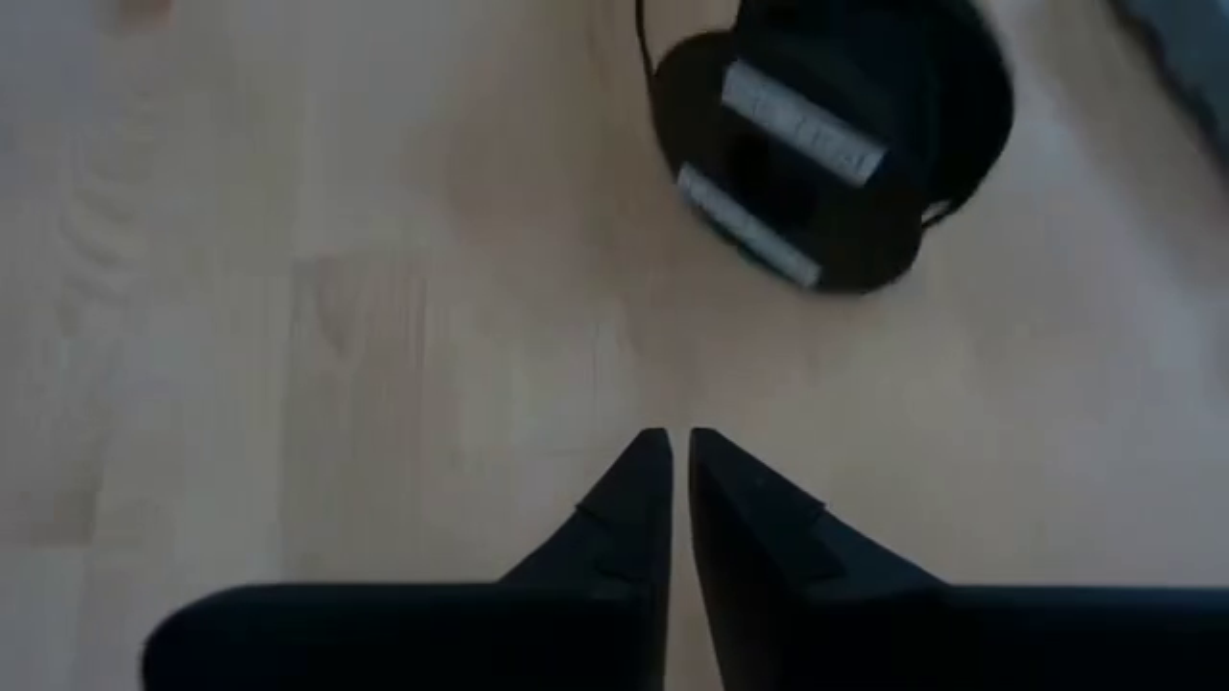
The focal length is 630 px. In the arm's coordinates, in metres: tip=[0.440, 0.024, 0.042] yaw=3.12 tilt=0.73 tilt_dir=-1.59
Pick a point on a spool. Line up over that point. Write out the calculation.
Spool: at (836, 125)
Where the gripper would land: (665, 491)
Gap right in the image: about 0.031 m
Gap up in the image: about 0.062 m
Image right, in the arm's axes = (cos(yaw), sin(yaw)) = (cos(3.12), sin(3.12)) = (-1.000, 0.022)
Image up, in the arm's axes = (-sin(yaw), cos(yaw)) = (-0.022, -1.000)
Move = gap right * image right + gap up * image up = 0.031 * (-1.000, 0.022) + 0.062 * (-0.022, -1.000) = (-0.032, -0.061) m
Target = tip + move = (0.440, 0.024) + (-0.032, -0.061) = (0.408, -0.037) m
Distance to move = sqrt((-0.032)^2 + (-0.061)^2) = 0.069 m
Lined up to begin with (within 0.02 m)? 0.069 >= 0.02, so no
